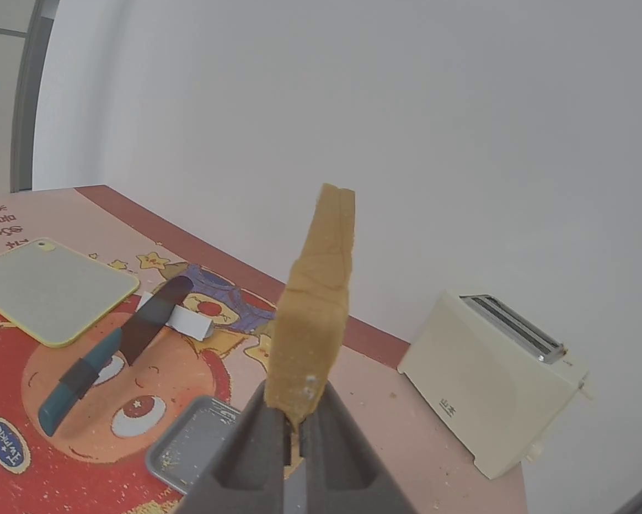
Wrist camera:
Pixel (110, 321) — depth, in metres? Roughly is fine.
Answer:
0.34
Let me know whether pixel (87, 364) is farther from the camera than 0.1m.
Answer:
yes
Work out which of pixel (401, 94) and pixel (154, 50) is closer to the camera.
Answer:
pixel (401, 94)
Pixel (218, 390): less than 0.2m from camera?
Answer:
no
